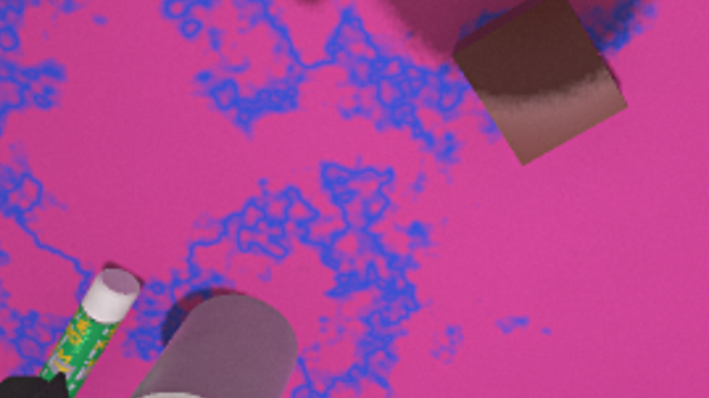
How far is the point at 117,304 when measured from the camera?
28.7 cm

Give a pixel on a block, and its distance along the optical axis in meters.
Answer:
(538, 75), 0.226 meters

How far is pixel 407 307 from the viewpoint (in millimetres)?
285

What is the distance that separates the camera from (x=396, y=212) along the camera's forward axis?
271 millimetres

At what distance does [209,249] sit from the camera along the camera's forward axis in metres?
0.29

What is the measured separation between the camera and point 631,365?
0.28 meters

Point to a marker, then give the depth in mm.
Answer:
(90, 328), 291 mm

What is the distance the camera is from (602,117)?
22.8 centimetres

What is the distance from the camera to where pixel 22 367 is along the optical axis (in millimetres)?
320
